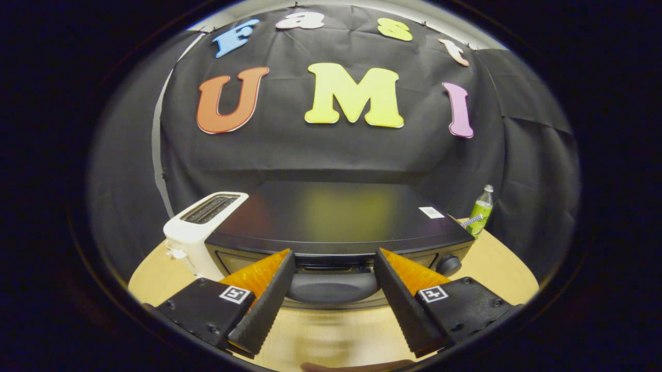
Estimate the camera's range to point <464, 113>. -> Point <464, 113> is at a depth of 496 mm.
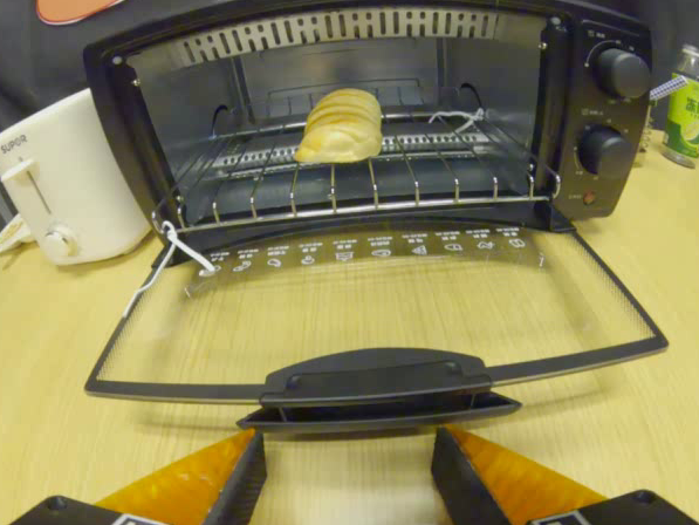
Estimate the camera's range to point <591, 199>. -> Point <591, 199> is at a depth of 215 mm.
